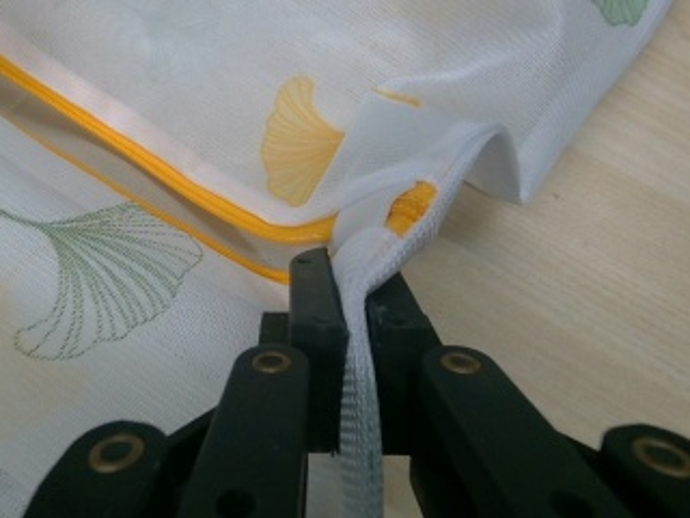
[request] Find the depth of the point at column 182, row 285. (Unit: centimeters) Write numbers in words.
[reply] Fourteen centimetres
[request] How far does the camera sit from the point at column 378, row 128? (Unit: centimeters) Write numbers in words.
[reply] Fifteen centimetres
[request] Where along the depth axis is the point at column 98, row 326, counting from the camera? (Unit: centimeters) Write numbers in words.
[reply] Fourteen centimetres
